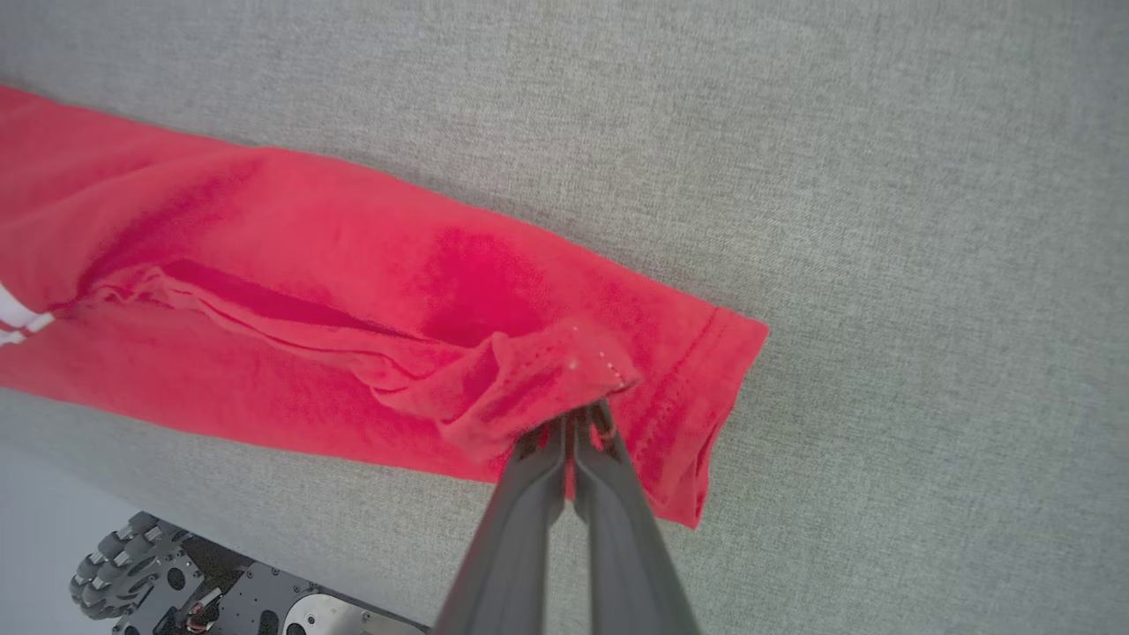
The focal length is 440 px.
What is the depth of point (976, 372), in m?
0.143
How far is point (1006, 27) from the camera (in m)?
0.143
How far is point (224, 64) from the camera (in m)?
0.178
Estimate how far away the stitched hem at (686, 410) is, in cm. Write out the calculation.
Physical size ~ 2.3 cm
Edge pixels: (655, 399), (723, 424)
Apparent size = sqrt((723 - 655)**2 + (424 - 399)**2) = 72 px
Distance from the camera = focal length * physical size / apparent size = 440 * 2.3 / 72 = 14.1 cm
